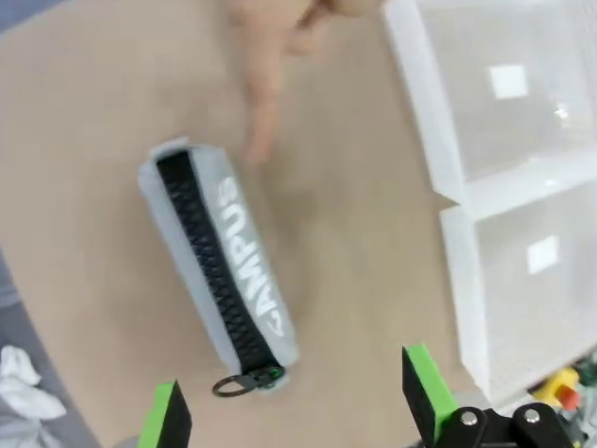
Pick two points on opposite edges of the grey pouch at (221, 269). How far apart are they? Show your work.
Real size ≈ 20.5 cm
Endpoints: (176, 141), (263, 388)
Size in the image = √((263 − 176)² + (388 − 141)²) = 262 px
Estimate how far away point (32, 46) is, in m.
0.293
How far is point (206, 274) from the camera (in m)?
0.277
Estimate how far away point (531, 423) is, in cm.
8.5
